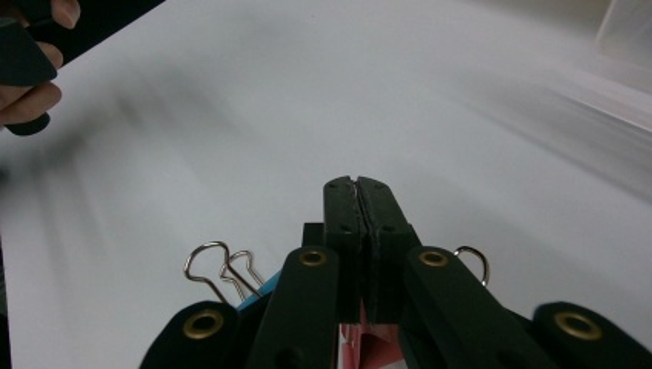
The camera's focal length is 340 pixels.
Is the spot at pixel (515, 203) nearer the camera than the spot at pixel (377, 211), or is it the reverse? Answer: the spot at pixel (377, 211)
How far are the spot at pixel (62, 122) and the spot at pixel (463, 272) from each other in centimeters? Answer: 34.1 centimeters
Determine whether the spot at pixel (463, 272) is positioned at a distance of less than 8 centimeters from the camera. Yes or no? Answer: yes
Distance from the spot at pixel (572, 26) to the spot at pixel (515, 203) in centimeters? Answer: 11.4 centimeters
